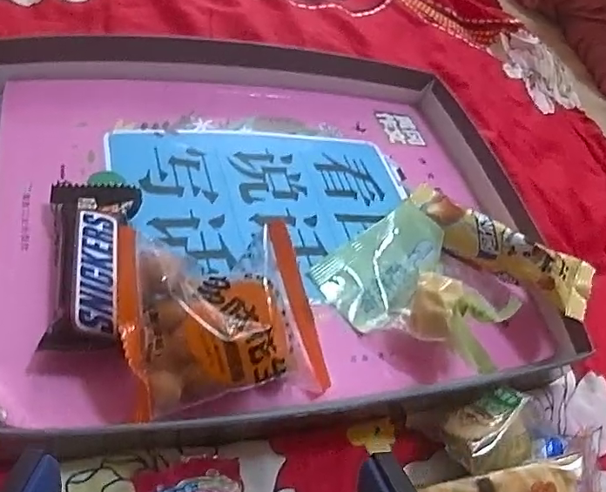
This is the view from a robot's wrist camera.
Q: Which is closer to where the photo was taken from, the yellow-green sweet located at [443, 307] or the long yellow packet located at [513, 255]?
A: the yellow-green sweet
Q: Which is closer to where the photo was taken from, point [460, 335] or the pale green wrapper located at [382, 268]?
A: point [460, 335]
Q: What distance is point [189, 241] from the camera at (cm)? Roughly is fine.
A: around 24 centimetres
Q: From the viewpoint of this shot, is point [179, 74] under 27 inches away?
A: yes
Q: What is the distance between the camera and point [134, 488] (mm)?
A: around 166 millimetres
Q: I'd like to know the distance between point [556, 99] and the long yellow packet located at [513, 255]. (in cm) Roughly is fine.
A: around 36 centimetres
